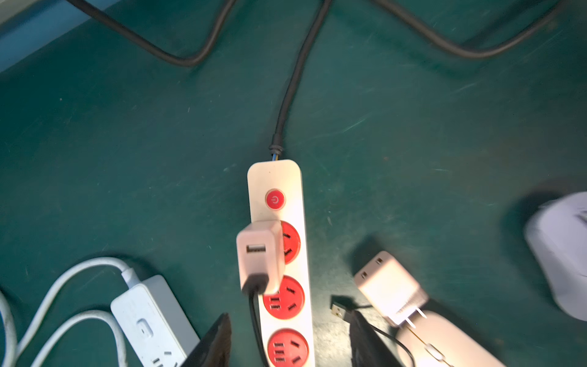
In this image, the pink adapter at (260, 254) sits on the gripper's left.
